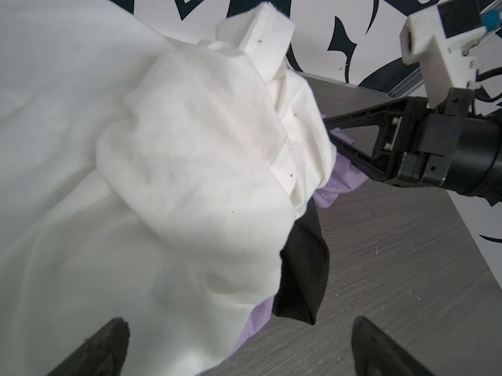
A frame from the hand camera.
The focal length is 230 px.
* **the cloth at (92, 200) in-plane end effector correction:** 7.2 centimetres to the left / 3.4 centimetres up
* **tool tip to the cloth at (92, 200) along axis:** 4.7 centimetres
